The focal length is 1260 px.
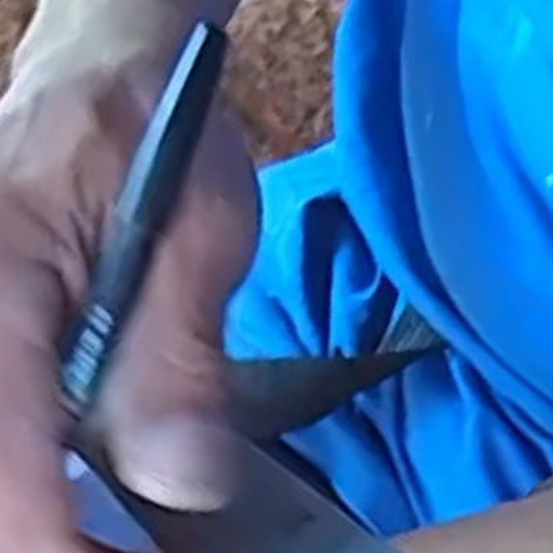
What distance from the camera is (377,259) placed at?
37.2cm

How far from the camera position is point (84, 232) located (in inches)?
9.82

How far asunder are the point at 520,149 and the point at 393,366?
8.3 centimetres

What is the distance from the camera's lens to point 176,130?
0.245 meters

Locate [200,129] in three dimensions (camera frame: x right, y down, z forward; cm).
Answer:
(-1.4, -2.8, 24.7)

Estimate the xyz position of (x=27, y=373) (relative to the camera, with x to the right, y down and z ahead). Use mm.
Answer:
(-45, 18, 232)

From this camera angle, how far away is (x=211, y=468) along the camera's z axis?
0.231 metres

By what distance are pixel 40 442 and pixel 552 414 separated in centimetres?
15.5

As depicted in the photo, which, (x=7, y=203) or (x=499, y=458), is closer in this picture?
(x=7, y=203)

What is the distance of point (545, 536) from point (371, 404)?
0.132 m

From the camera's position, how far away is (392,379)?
360 millimetres

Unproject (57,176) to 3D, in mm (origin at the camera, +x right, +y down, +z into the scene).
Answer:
(-41, -19, 246)

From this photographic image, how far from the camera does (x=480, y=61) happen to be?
0.318 metres

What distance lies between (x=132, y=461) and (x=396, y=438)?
14.2cm

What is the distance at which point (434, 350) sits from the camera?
1.174 feet

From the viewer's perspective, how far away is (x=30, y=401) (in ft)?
0.754

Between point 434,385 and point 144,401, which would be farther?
point 434,385

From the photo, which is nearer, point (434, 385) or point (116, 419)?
point (116, 419)

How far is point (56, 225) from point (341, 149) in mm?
172

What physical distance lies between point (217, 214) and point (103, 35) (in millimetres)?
60

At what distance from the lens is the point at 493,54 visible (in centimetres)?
31.3
